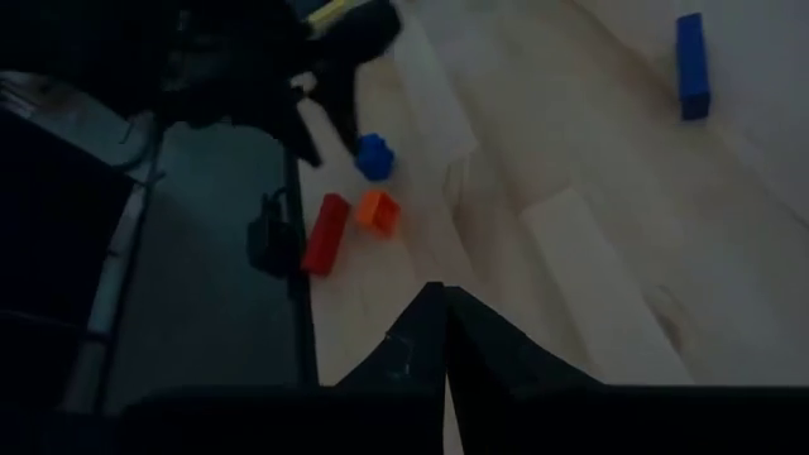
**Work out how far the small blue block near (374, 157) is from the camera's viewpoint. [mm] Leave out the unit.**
382

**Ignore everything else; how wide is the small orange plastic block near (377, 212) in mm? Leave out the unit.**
37

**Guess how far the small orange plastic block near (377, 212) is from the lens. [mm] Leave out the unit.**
348

